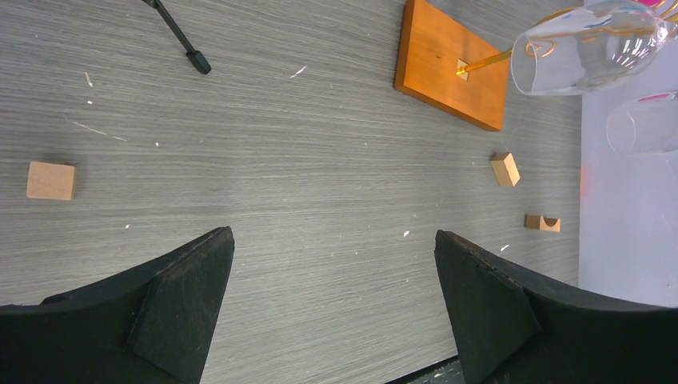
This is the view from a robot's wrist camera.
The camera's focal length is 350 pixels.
**Is pulling the tan cube at <50, 176> to the right in the photo a way to move it away from the small black tripod at <193, 55>?**
No.

**In image terms, which way, right or left, should the gripper shift to go from the tan cube at <50, 176> over to the small black tripod at <193, 55>?**
Right.

